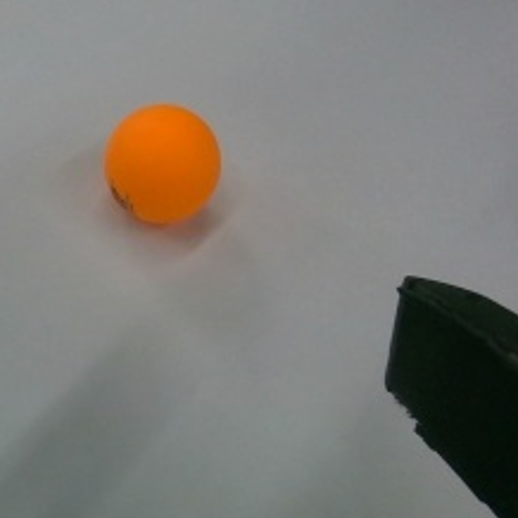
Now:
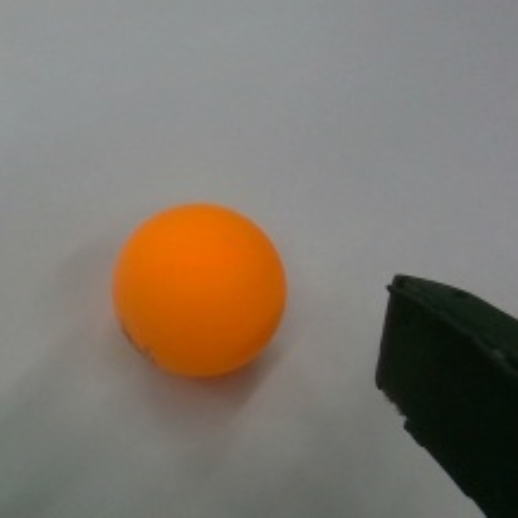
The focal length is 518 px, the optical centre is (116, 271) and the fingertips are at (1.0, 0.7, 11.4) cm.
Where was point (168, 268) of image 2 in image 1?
[142, 141]
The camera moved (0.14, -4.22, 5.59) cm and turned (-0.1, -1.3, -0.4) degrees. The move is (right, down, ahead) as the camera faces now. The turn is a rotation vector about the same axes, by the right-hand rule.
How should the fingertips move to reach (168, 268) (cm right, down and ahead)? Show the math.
Same point in image 1: (142, 141)
Lens distortion: small
Corrected for the turn = (142, 141) rotated by (0.1, 1.3, 0.4) degrees = (155, 140)
Parallax in y = 140 - 268 = -128 px
Pixels from centre = 140 - 271 = -131 px
Depth = (focal length * move down - pixels from centre * move ahead) / parallax = (518 * (-4.22) - (-131) * 5.59) / (-128) = (-2185.96 - (-732.29)) / (-128) = -1453.67 / (-128) = 11.4 cm
Right of the camera = (x - centre x) * depth / focal length = (168 - 116) * 11.4 / 518 = 1.1 cm
Down from the camera = (y - centre y) * depth / focal length = (268 - 271) * 11.4 / 518 = -0.1 cm
From the fingertips = (right, down, depth) - fingertips = (1.1, -0.1, 11.4) - (1.0, 0.7, 11.4) = (0.1, -0.8, 0.0) cm
Between the fingers? yes
